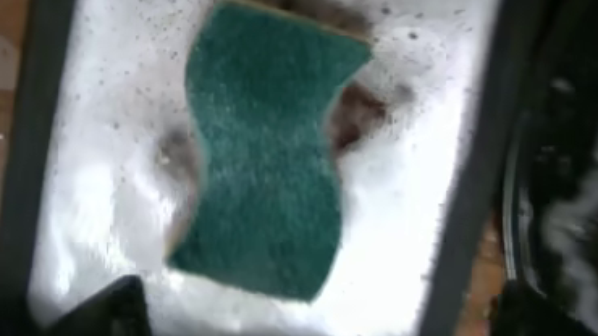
What's the camera depth reading for the surface at 458,291?
a: 40.7 centimetres
b: 23.8 centimetres

b: 23.8 centimetres

how far apart the green sponge located at 269,144 and the black tray located at 492,71
a: 5.6 centimetres
b: 10.6 centimetres

b: 10.6 centimetres

Along the viewing direction, how far away is the green sponge located at 269,144?
a: 44.4 centimetres
b: 21.4 centimetres

b: 21.4 centimetres

What's the depth to the black tray located at 492,71?
a: 45.7 centimetres
b: 23.1 centimetres

b: 23.1 centimetres

When you look at this photo, can you tell me which of the two, the surface at 284,20 or the surface at 349,213, is positioned farther away from the camera that took it?
a: the surface at 284,20
b: the surface at 349,213

b: the surface at 349,213

how far is the surface at 582,8 from the surface at 225,95 in real life
a: 34.4 centimetres
b: 8.1 centimetres
c: 16.7 centimetres

c: 16.7 centimetres

If I'm looking through this camera, how far away is the surface at 0,220?
a: 7.5 centimetres
b: 12.7 centimetres
c: 21.6 centimetres

c: 21.6 centimetres

